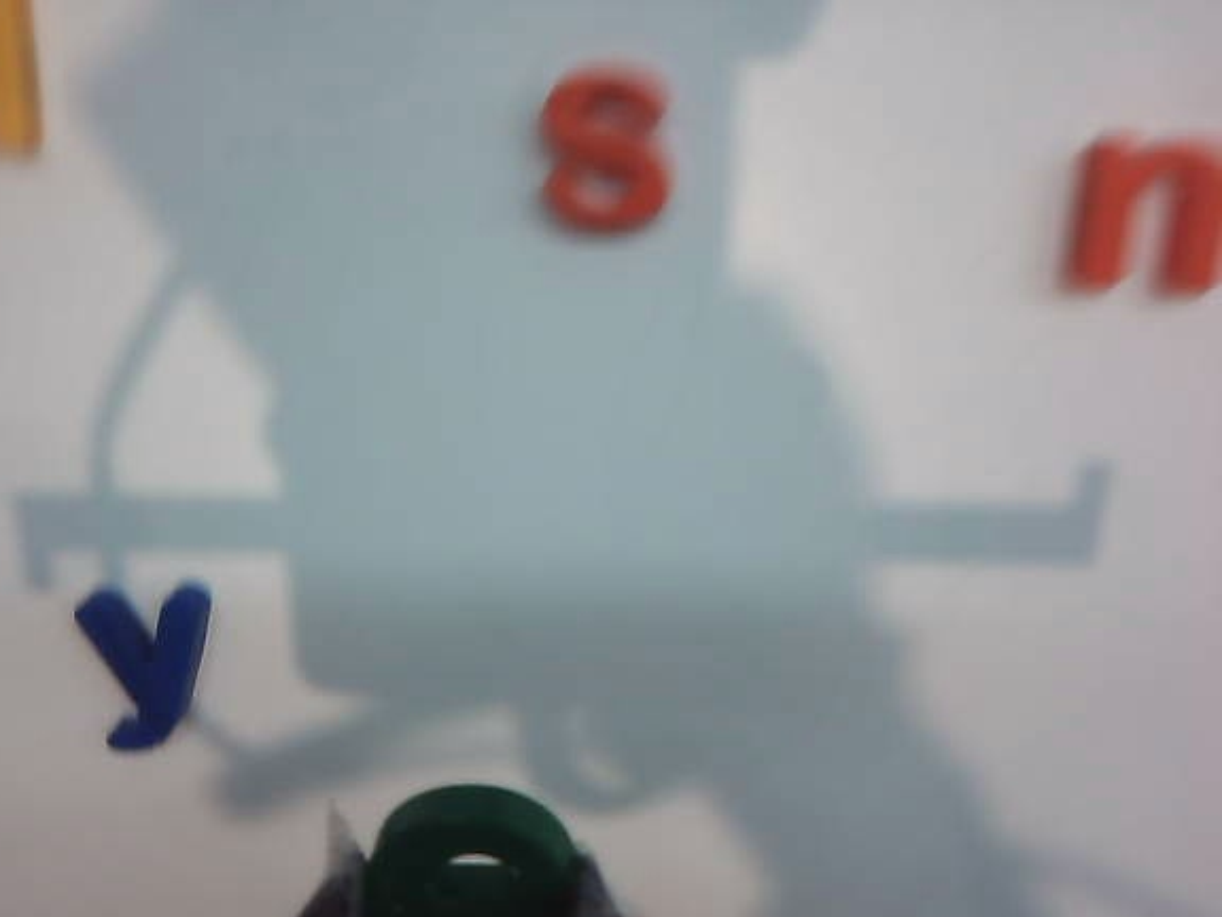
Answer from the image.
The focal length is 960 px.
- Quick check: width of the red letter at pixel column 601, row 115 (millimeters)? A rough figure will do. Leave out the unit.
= 15
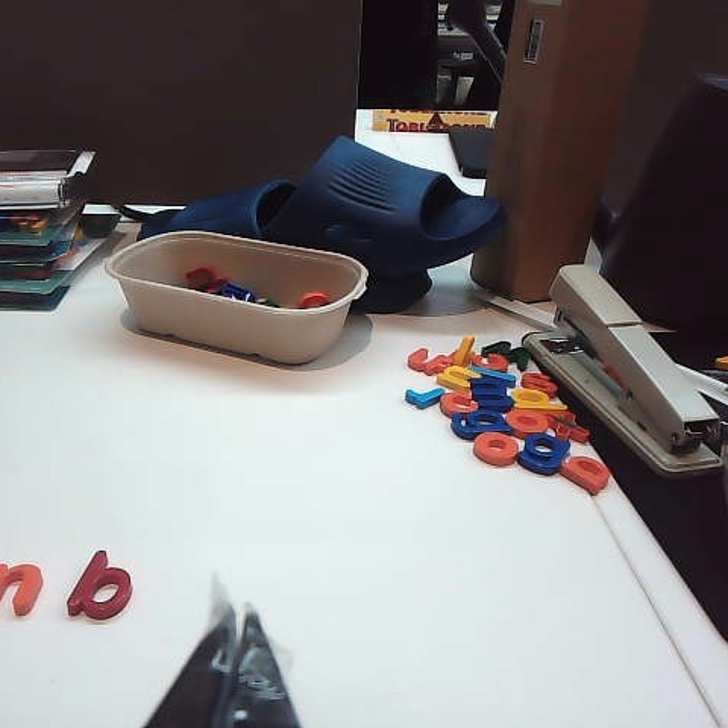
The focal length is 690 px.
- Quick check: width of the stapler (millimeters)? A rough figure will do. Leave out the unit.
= 51
